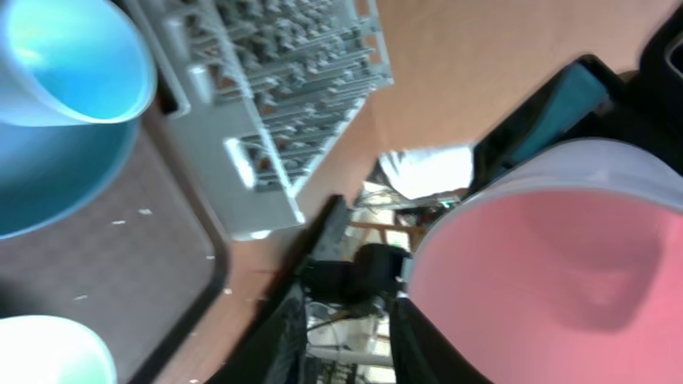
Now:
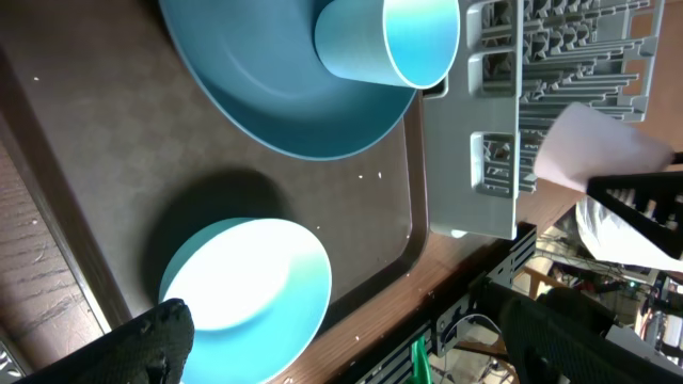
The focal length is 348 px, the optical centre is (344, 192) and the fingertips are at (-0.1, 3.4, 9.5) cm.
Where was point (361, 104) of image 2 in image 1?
[73, 148]
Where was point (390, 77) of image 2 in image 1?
[65, 119]
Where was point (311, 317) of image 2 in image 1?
out of view
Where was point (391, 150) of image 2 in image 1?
[149, 181]
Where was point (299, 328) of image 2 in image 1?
out of view
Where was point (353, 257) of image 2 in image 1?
[149, 306]
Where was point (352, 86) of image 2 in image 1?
[52, 133]
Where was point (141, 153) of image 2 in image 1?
out of view
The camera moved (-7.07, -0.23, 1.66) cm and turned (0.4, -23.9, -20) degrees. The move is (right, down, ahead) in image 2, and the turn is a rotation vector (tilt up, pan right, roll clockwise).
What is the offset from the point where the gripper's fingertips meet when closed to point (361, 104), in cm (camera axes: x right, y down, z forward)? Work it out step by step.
Same point in image 1: (73, 148)
Lens distortion: small
Without the rotation = (73, 148) rotated by (-0.4, 23.9, 20) degrees = (279, 107)
Parallax in x = 279 - 361 = -82 px
Pixels from centre = 279 - 344 = -65 px
Depth = (focal length * move right - pixels from centre * move ahead) / parallax = (348 * (-7.07) - (-65) * 1.66) / (-82) = (-2460.36 - (-107.9)) / (-82) = -2352.46 / (-82) = 28.7 cm
Right of the camera = (x - centre x) * depth / focal length = (361 - 344) * 28.7 / 348 = 1.4 cm
Down from the camera = (y - centre y) * depth / focal length = (104 - 192) * 28.7 / 348 = -7.3 cm
From the fingertips = (right, down, depth) - fingertips = (1.4, -7.3, 28.7) - (-0.1, 3.4, 9.5) = (1.5, -10.7, 19.2) cm
Between the fingers? no
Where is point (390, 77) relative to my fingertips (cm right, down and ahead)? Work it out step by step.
Same point in image 1: (65, 119)
Lens distortion: small
Without the rotation = (65, 119) rotated by (-0.4, 23.9, 20) degrees = (281, 82)
Parallax in x = 281 - 390 = -109 px
Pixels from centre = 281 - 344 = -63 px
Depth = (focal length * move right - pixels from centre * move ahead) / parallax = (348 * (-7.07) - (-63) * 1.66) / (-109) = (-2460.36 - (-104.58)) / (-109) = -2355.78 / (-109) = 21.6 cm
Right of the camera = (x - centre x) * depth / focal length = (390 - 344) * 21.6 / 348 = 2.9 cm
Down from the camera = (y - centre y) * depth / focal length = (77 - 192) * 21.6 / 348 = -7.1 cm
From the fingertips = (right, down, depth) - fingertips = (2.9, -7.1, 21.6) - (-0.1, 3.4, 9.5) = (3.0, -10.5, 12.1) cm
Between the fingers? no
